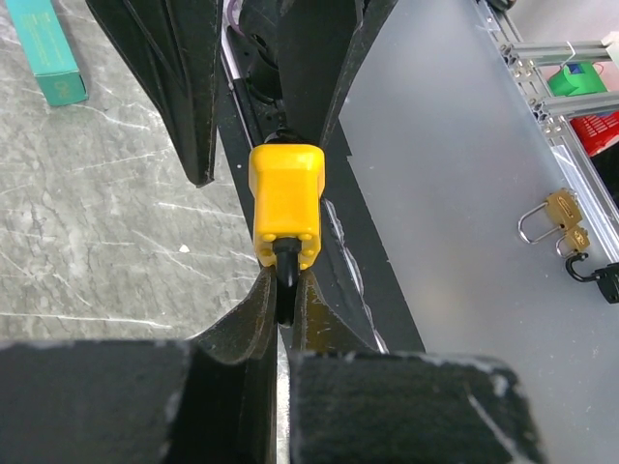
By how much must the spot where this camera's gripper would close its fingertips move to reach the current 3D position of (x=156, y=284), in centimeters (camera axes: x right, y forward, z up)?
(-14.7, 23.1, -3.3)

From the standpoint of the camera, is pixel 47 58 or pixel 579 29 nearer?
pixel 47 58

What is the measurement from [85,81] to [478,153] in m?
0.539

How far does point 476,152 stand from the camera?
0.577m

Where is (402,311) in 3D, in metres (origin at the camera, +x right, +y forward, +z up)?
(0.112, 0.449, -0.092)

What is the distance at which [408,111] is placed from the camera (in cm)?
56.0

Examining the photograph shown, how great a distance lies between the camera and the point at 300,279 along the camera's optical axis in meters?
0.130

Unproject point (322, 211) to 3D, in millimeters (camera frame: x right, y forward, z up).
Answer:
(17, 460, 28)

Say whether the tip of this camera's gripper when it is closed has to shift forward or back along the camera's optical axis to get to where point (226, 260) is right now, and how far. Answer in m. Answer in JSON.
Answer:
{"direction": "forward", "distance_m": 0.261}

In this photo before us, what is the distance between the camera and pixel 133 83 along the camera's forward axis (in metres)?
0.445

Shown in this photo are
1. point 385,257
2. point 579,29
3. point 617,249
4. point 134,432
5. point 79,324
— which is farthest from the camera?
point 579,29

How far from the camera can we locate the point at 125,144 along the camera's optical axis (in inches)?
16.43

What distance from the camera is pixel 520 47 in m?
0.665

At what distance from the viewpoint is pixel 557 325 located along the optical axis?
0.515m

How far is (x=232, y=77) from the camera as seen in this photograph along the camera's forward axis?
490mm

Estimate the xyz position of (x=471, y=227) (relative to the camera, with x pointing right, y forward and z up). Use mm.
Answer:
(227, 525, 9)

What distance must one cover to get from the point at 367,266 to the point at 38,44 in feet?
1.368

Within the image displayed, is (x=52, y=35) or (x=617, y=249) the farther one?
(x=617, y=249)

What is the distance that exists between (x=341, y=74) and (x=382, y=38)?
52.6 cm

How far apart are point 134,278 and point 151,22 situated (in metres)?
0.310

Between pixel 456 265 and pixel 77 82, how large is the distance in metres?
0.491

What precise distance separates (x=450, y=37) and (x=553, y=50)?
0.210 m

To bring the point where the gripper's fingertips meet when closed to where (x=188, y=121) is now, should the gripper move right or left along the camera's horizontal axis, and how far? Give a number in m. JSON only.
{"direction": "left", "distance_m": 0.034}

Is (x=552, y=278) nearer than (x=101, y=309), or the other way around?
(x=101, y=309)

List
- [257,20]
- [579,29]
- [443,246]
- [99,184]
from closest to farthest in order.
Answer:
[257,20]
[99,184]
[443,246]
[579,29]

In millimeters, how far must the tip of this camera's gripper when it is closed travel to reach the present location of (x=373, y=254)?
324

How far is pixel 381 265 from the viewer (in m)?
0.461
